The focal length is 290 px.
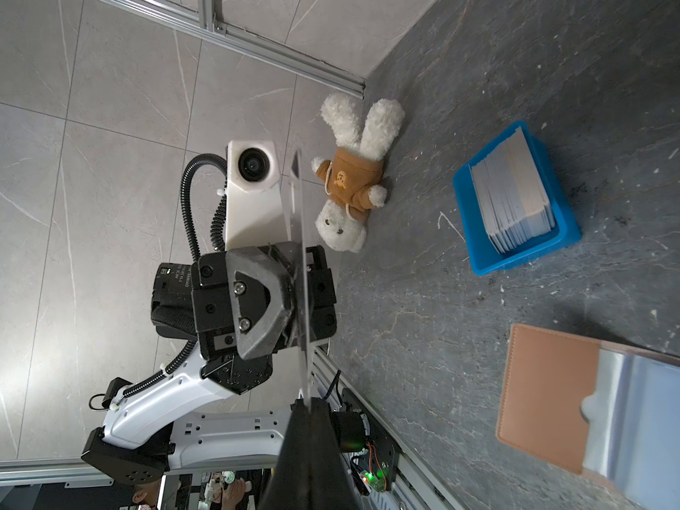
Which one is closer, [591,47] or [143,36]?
[591,47]

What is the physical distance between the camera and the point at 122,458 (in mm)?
333

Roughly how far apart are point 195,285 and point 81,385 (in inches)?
28.29

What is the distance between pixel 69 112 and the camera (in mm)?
584

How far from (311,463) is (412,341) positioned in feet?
1.410

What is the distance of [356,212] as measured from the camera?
2.100 ft

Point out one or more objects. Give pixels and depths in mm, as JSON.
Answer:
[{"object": "blue tray", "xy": [511, 261], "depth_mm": 301}]

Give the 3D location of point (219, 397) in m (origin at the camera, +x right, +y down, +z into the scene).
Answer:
(-0.133, 0.146, 0.301)

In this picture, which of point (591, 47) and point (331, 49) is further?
point (331, 49)

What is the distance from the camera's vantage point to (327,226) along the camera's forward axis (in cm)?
64.6

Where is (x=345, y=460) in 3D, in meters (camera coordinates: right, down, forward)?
(0.007, 0.364, 0.542)

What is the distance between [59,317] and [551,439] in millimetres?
886

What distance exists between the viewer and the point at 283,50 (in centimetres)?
74.9

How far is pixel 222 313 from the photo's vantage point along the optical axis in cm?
18.7

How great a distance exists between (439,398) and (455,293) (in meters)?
0.137

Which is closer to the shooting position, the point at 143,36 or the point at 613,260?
the point at 613,260

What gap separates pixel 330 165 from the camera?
0.655m

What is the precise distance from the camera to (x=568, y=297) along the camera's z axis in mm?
290
